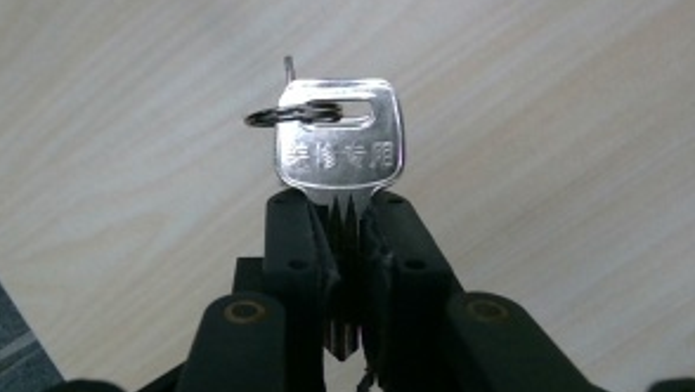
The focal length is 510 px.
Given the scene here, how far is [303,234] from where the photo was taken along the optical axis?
0.09 m

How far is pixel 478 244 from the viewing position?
0.751 feet

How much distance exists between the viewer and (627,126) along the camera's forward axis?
9.03 inches

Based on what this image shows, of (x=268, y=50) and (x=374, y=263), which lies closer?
(x=374, y=263)

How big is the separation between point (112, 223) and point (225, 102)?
7.5cm

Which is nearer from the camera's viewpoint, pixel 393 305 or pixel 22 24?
pixel 393 305

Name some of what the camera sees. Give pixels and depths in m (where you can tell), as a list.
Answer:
- dark split ring (294, 114)
- silver key (336, 147): 0.112 m

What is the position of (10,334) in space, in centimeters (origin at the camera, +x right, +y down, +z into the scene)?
(-58.4, 24.1, 83.0)

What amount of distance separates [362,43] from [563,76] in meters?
0.09

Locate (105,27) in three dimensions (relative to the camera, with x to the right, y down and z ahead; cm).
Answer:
(-10.9, -7.6, 21.9)

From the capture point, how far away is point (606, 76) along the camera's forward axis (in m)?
0.23

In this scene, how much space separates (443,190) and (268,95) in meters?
0.09

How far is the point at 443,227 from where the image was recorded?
228 mm

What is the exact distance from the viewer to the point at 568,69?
227 mm

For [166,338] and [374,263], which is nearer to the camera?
[374,263]

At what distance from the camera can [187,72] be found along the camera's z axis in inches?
8.71

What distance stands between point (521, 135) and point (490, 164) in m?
0.02

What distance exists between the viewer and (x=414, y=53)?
22.5 cm
